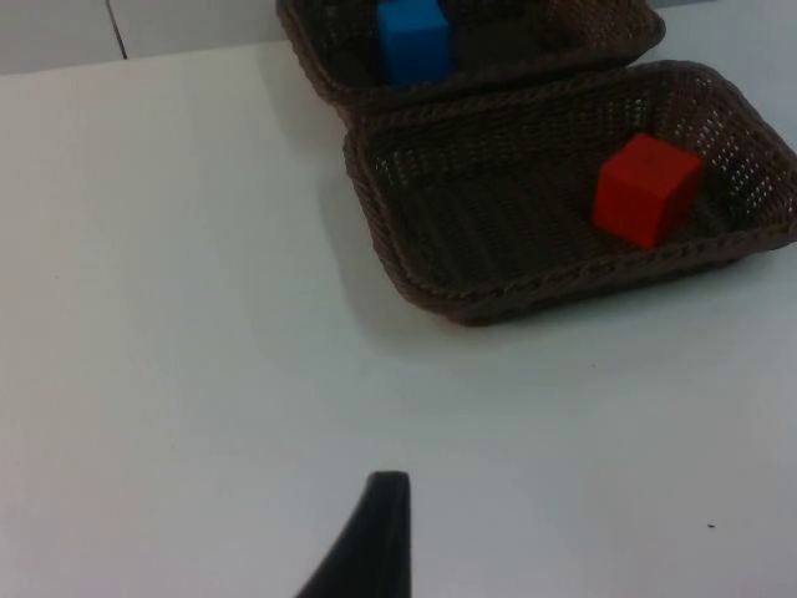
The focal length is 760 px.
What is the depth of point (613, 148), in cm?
60.8
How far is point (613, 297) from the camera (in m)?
0.524
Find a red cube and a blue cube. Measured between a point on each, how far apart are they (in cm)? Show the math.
Red cube: pixel (646, 187), depth ≈ 50.1 cm
Blue cube: pixel (411, 37), depth ≈ 62.1 cm
Difference in the image plane ≈ 20.7 cm
Depth difference = 62.1 - 50.1 = 12.0 cm
Distance = sqrt(difference in the image plane^2 + depth difference^2) = sqrt(20.7^2 + 12.0^2) = 23.9 cm
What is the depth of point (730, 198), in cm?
56.0
